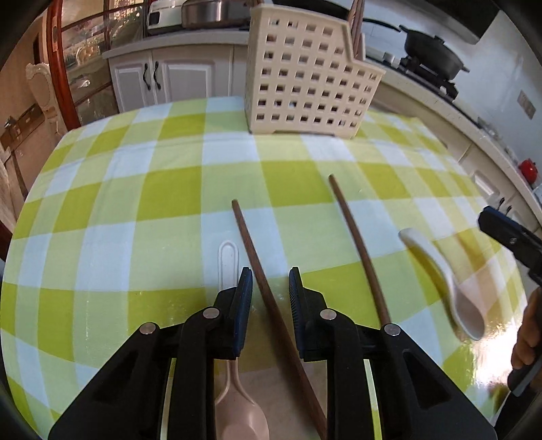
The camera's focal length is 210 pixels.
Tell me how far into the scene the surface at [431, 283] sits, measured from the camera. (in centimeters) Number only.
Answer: 14.4
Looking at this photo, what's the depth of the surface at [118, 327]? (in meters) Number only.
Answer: 0.096
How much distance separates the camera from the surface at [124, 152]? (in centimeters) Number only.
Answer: 18.7
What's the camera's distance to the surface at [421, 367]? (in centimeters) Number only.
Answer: 4.4
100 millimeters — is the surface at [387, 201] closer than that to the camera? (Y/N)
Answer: N
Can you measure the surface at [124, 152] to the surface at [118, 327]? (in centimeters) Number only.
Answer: 18.9
